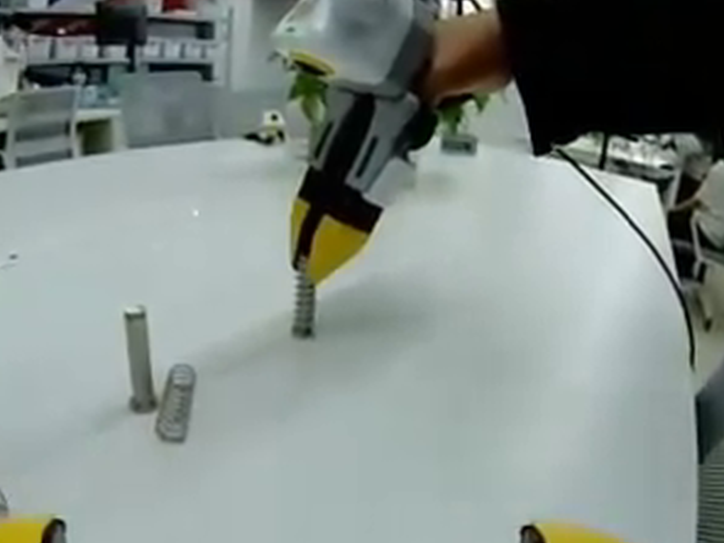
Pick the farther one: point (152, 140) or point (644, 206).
Farther: point (152, 140)
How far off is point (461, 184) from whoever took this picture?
Approximately 103.7cm.
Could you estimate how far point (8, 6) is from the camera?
Close to 401.6cm.
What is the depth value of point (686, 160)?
It's 304.1cm away.
